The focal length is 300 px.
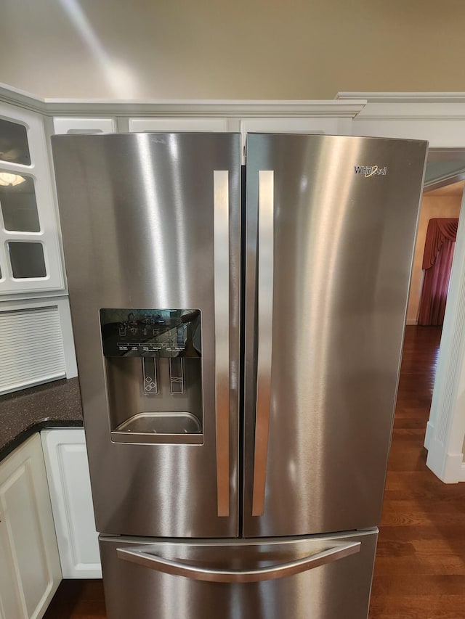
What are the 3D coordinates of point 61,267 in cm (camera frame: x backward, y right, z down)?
(-139, -79, -20)

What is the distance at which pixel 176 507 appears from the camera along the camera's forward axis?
3.29 ft

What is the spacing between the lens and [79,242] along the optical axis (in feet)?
2.74

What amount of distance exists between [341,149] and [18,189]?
131cm

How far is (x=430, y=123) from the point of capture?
1506mm

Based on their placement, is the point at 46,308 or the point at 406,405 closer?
the point at 46,308

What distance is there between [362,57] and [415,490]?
2.65 meters

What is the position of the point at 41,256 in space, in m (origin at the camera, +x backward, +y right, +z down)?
(-1.37, -0.87, -0.24)

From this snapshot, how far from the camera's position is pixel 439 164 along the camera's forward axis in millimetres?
2373

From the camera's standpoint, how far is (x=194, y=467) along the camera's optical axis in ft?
3.16

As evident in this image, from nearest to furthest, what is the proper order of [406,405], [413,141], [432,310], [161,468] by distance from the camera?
1. [413,141]
2. [161,468]
3. [406,405]
4. [432,310]

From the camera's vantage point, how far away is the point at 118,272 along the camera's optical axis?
0.84m

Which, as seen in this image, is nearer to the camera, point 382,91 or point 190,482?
point 190,482

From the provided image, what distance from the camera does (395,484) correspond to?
2.12 metres

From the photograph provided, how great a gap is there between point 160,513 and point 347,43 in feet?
7.28

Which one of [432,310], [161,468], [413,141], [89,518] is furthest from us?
[432,310]

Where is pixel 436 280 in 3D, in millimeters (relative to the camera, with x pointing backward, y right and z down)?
(-6066, 4122, -588)

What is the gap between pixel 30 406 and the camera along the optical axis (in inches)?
50.9

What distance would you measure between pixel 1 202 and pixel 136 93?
828mm

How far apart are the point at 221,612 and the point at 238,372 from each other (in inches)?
35.9

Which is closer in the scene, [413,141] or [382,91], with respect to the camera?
[413,141]

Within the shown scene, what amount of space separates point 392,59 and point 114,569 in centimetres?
254

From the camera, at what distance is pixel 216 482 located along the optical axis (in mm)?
973
